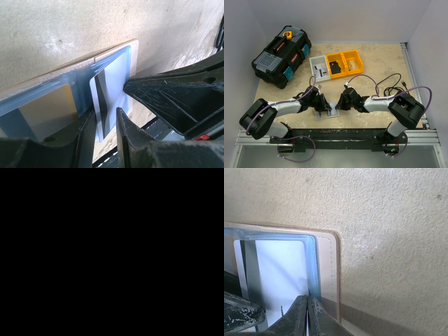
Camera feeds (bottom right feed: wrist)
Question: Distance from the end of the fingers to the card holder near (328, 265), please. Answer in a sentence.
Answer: The gap is 2.9 cm.

